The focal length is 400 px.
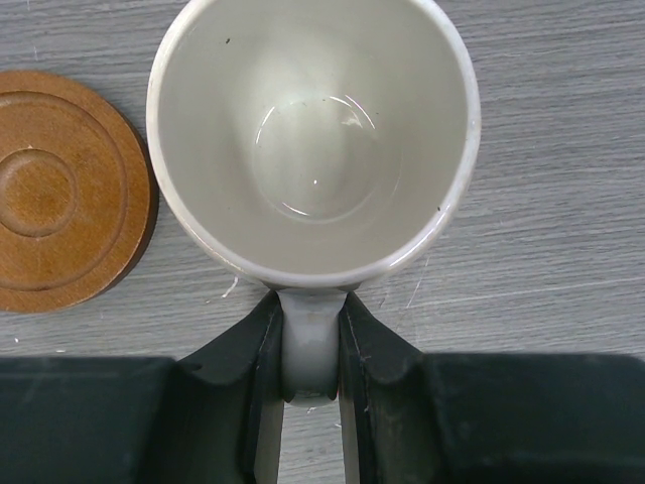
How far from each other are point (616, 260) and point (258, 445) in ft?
0.669

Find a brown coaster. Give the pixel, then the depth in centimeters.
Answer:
(50,192), 18.4 centimeters

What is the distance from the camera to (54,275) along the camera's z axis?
180 mm

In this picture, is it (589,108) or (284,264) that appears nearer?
(284,264)

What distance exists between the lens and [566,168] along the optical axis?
196 mm

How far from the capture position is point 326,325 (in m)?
0.109

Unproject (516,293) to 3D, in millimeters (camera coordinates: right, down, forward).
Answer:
(100, 24, 197)

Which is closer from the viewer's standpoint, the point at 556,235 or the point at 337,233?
the point at 337,233

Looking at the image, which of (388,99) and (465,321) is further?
(465,321)

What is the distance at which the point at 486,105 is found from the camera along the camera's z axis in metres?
0.194

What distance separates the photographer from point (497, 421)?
31 mm

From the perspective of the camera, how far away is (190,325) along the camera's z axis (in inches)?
7.58

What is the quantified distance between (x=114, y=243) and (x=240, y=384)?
142mm

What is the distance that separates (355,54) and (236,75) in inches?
1.58

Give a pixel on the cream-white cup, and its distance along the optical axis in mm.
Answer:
(312, 132), 163 mm

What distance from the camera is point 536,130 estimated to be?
7.67 inches

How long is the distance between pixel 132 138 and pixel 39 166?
0.156ft

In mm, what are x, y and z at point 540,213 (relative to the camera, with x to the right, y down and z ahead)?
(112, -17, 196)

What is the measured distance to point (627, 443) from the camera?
3.0 cm
